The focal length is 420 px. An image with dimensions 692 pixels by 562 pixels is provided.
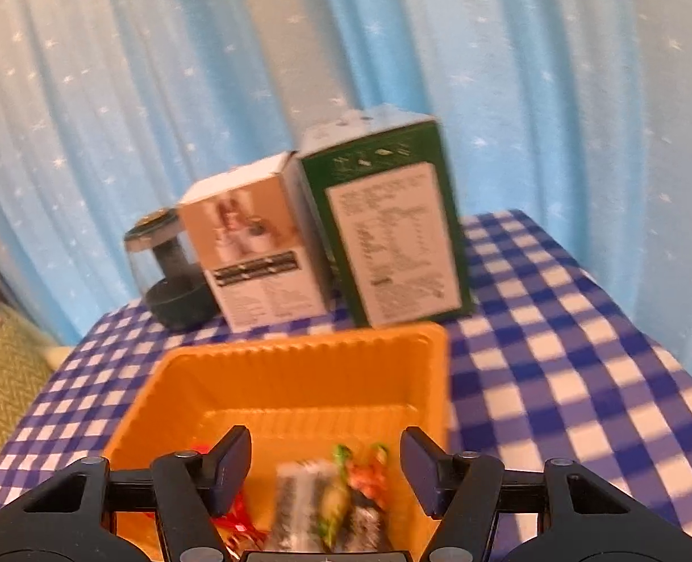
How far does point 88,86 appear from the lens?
724mm

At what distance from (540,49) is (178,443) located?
2.403ft

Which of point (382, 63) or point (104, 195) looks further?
point (104, 195)

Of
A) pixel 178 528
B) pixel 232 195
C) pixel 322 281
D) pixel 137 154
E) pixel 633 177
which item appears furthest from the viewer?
pixel 137 154

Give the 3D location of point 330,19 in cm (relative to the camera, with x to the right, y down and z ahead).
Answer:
(-1.7, -38.8, 53.9)

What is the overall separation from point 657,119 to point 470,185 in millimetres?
348

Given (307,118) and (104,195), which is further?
(104,195)

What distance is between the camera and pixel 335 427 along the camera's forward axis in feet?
1.127

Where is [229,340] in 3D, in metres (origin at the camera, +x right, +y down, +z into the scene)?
(-0.150, 0.075, 0.530)

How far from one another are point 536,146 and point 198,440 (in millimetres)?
616

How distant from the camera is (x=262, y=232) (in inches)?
18.56

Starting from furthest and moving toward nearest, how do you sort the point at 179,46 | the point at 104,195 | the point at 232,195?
1. the point at 104,195
2. the point at 179,46
3. the point at 232,195

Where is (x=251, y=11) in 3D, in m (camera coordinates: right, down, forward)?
(-0.132, -0.407, 0.529)

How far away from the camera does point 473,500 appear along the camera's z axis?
0.070m

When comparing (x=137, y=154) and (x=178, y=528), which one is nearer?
(x=178, y=528)

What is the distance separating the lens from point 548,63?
0.562 meters

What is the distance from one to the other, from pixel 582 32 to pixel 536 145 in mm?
210

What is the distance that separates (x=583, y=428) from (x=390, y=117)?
0.342 metres

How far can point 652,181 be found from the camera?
56.2 centimetres

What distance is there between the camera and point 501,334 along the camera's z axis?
0.389 meters

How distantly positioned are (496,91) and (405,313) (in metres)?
0.381

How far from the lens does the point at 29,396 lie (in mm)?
965

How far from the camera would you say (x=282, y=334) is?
507mm
